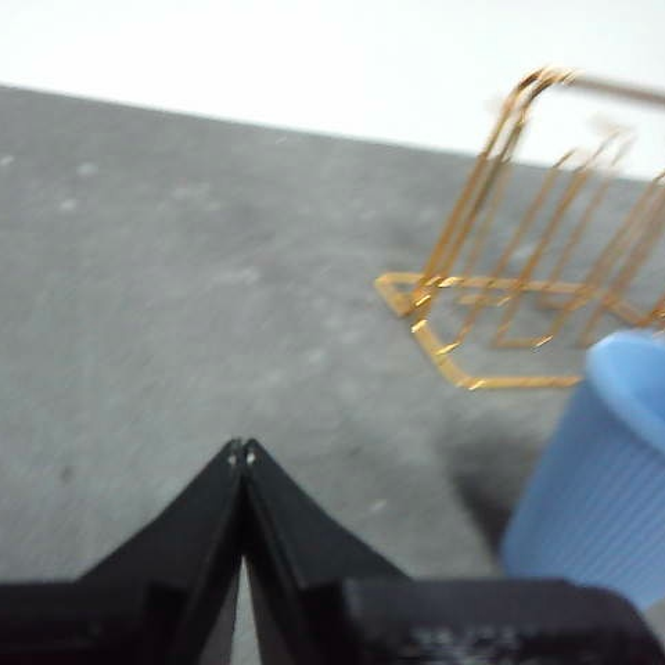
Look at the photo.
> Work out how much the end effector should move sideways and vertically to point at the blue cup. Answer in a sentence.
For the TCP to aim directly at the blue cup, the required in-plane correction is 13.2 cm to the right and 7.8 cm down.
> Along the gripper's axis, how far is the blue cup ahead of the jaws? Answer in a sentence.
To be level with the blue cup, the gripper must still advance 8.2 cm.
